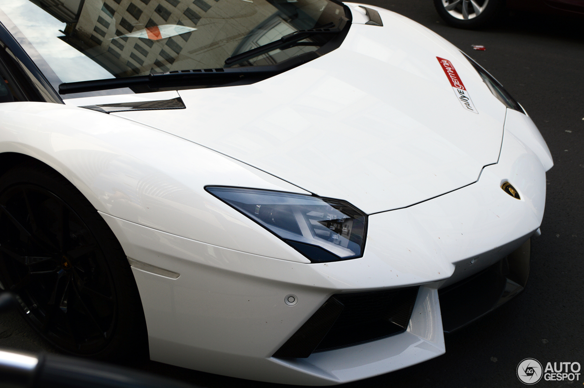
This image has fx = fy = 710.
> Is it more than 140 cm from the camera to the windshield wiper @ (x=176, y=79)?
Yes.
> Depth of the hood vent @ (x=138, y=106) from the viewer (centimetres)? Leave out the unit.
253
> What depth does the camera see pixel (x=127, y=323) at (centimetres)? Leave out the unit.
240
